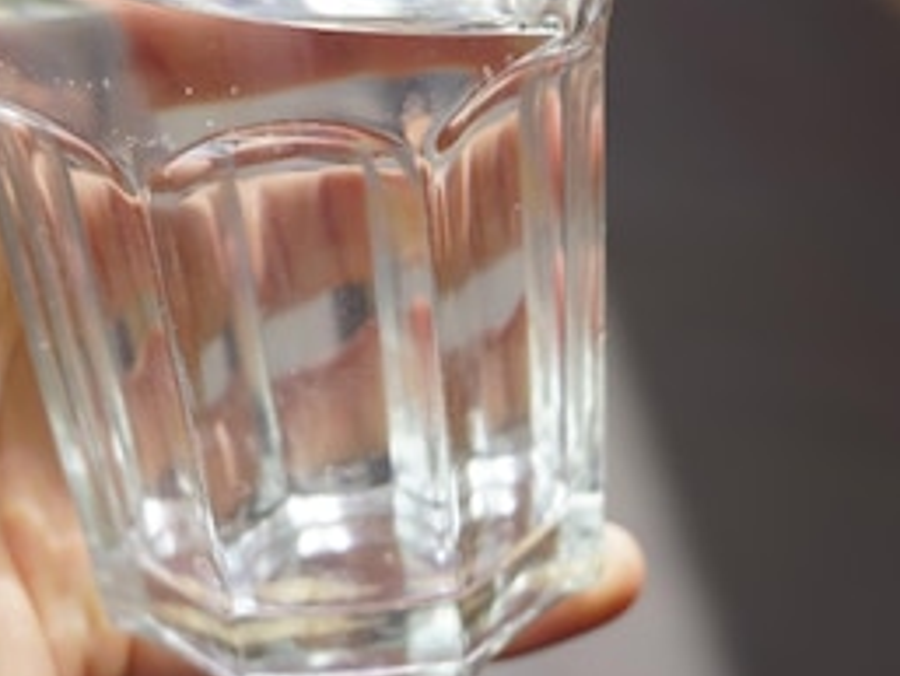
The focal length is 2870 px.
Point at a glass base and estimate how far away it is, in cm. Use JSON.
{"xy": [358, 621], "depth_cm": 36.2}
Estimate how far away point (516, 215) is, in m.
0.358
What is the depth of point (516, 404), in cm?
36.4
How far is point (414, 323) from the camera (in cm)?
35.1
